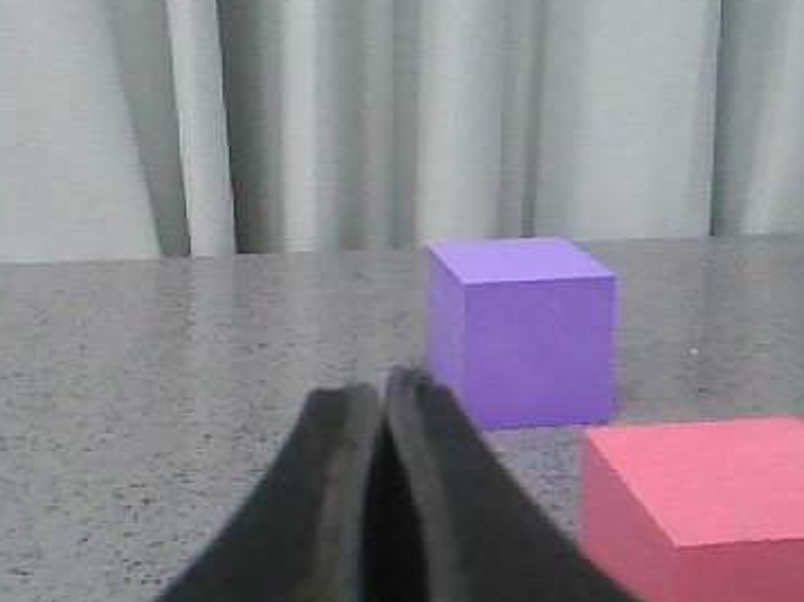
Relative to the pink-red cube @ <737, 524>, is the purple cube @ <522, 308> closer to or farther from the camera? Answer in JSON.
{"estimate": "farther"}

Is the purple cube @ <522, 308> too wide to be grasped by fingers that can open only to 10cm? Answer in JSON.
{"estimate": false}

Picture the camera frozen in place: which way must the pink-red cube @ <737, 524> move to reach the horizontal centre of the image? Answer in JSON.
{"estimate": "left"}

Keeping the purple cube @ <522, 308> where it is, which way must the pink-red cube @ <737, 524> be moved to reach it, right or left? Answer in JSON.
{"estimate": "left"}

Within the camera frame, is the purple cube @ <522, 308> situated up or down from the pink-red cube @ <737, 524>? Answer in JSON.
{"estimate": "up"}

